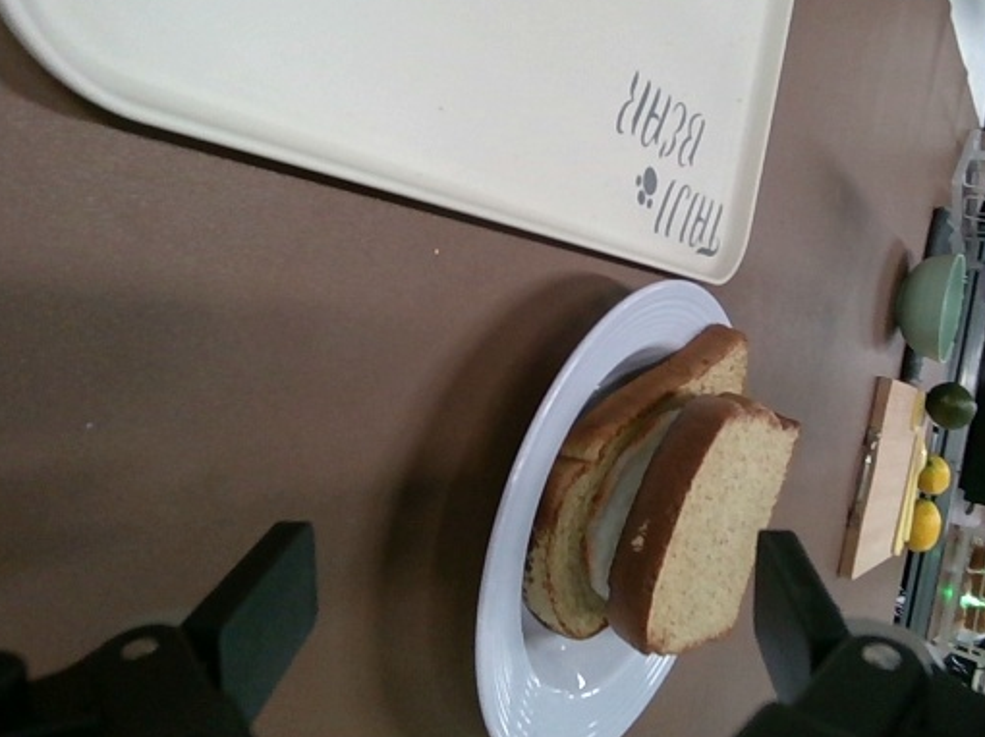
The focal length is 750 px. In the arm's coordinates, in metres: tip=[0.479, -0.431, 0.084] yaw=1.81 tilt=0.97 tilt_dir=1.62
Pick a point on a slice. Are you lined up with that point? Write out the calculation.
Slice: at (682, 568)
Where the gripper would land if it went straight down: (287, 463)
Offset right in the picture ≈ 0.116 m
Offset up in the picture ≈ -0.075 m
Picture right, in the arm's axes = (cos(yaw), sin(yaw)) = (cos(1.81), sin(1.81)) = (-0.237, 0.972)
Picture up, in the arm's axes = (-sin(yaw), cos(yaw)) = (-0.972, -0.237)
Move = offset right · picture right + offset up · picture up = 0.116 · (-0.237, 0.972) + (-0.075) · (-0.972, -0.237) = (0.045, 0.131) m
New position = tip + move = (0.479, -0.431) + (0.045, 0.131) = (0.524, -0.300) m
Length of the move = √(0.045² + 0.131²) = 0.139 m
Lined up (within 0.02 m)? 0.139 ≥ 0.02, so no
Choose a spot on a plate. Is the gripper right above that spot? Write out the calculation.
Plate: at (549, 685)
Where the gripper would land if it went straight down: (287, 463)
Offset right in the picture ≈ 0.090 m
Offset up in the picture ≈ -0.132 m
Picture right, in the arm's axes = (cos(yaw), sin(yaw)) = (cos(1.81), sin(1.81)) = (-0.237, 0.972)
Picture up, in the arm's axes = (-sin(yaw), cos(yaw)) = (-0.972, -0.237)
Move = offset right · picture right + offset up · picture up = 0.090 · (-0.237, 0.972) + (-0.132) · (-0.972, -0.237) = (0.107, 0.119) m
New position = tip + move = (0.479, -0.431) + (0.107, 0.119) = (0.586, -0.312) m
Length of the move = √(0.107² + 0.119²) = 0.160 m
Lined up (within 0.02 m)? 0.160 ≥ 0.02, so no
